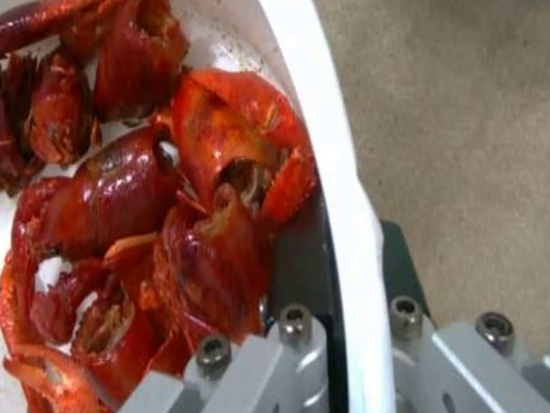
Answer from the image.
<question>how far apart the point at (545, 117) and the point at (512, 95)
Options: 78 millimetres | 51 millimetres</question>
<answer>51 millimetres</answer>
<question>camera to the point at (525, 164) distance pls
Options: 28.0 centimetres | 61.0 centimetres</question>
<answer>61.0 centimetres</answer>
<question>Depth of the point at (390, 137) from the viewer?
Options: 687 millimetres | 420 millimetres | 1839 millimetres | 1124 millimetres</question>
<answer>687 millimetres</answer>
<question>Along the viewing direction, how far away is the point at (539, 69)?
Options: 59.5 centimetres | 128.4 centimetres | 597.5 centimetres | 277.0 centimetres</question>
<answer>59.5 centimetres</answer>
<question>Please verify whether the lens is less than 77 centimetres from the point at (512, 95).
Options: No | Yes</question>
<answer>Yes</answer>
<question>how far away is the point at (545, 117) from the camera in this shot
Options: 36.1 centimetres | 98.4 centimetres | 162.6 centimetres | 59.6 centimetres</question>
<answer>59.6 centimetres</answer>
